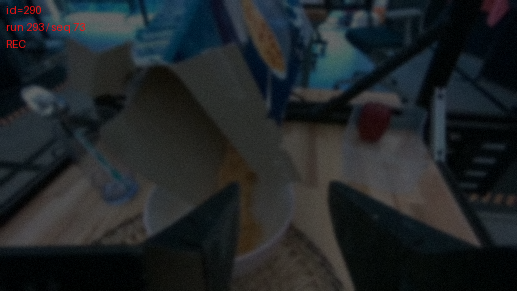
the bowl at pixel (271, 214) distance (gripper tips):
0.273 metres
